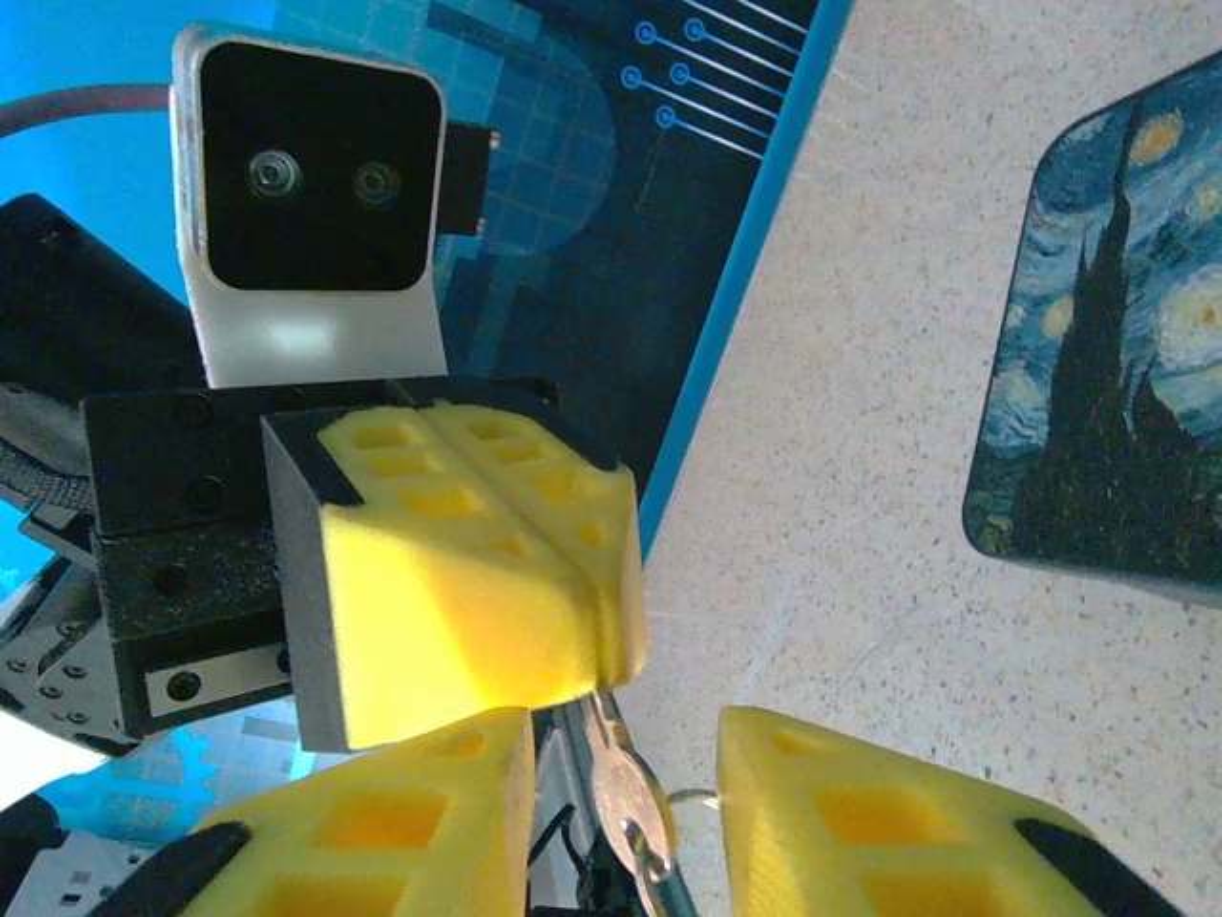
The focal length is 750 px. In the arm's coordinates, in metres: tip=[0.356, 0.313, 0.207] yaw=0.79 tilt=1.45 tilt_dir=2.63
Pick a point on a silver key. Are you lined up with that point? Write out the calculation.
Silver key: pixel (632, 799)
Spot straight below the gripper: (624, 744)
Gap right in the image ~ -0.004 m
Gap up in the image ~ -0.005 m
Image right, in the arm's axes = (cos(yaw), sin(yaw)) = (cos(0.79), sin(0.79)) = (0.704, 0.710)
Image up, in the arm's axes = (-sin(yaw), cos(yaw)) = (-0.710, 0.704)
Move = gap right * image right + gap up * image up = -0.004 * (0.704, 0.710) + (-0.005) * (-0.710, 0.704) = (0.001, -0.006) m
Target = tip + move = (0.356, 0.313) + (0.001, -0.006) = (0.357, 0.307) m
Length of the move = sqrt(0.001**2 + (-0.006)**2) = 0.006 m
Lined up (within 0.02 m)? 0.006 < 0.02, so yes
